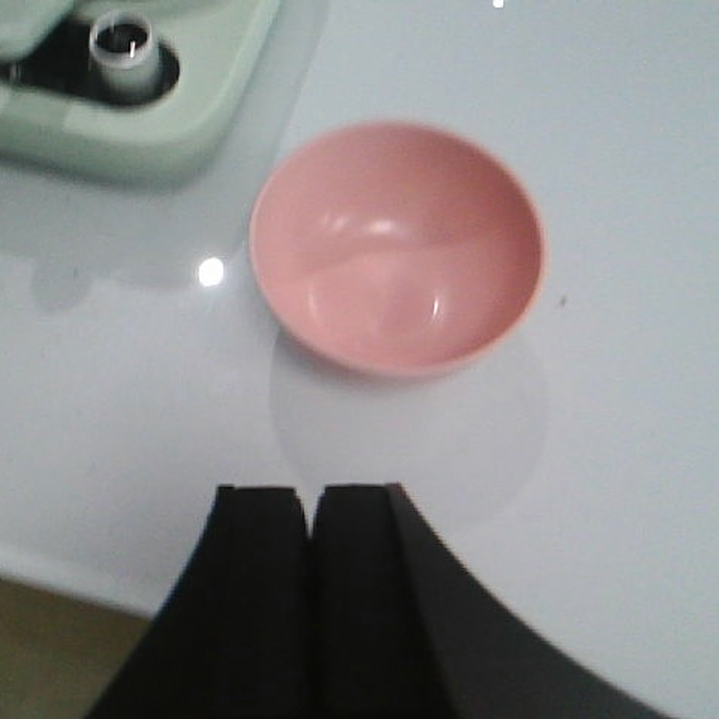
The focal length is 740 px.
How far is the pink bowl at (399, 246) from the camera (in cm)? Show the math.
Actual size ≈ 12.6 cm
Edge pixels: (322, 138), (469, 358)
Size in pixels = √((469 - 322)² + (358 - 138)²) = 265 px
Distance = focal length · actual size / size in pixels = 740 · 12.6 / 265 = 35.2 cm
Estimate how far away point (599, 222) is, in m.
0.414
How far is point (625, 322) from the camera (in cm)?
38.3
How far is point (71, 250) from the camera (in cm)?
39.9
